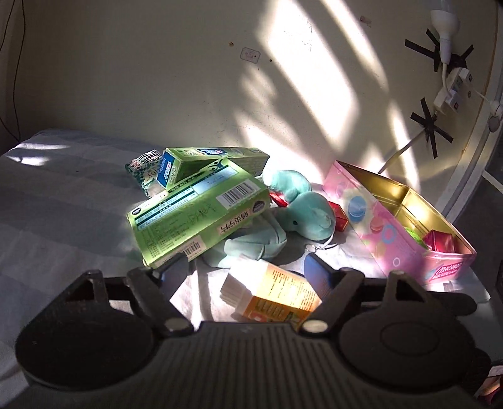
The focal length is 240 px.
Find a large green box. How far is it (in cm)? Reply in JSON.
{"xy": [198, 217], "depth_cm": 20.1}
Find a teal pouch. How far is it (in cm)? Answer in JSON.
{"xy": [255, 242], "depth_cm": 22.9}
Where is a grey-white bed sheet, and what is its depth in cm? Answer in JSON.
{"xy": [63, 204], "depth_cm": 22.4}
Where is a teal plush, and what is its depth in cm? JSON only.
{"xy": [302, 208], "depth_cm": 28.7}
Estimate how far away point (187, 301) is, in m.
0.188
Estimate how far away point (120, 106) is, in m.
0.395
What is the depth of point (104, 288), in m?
0.074
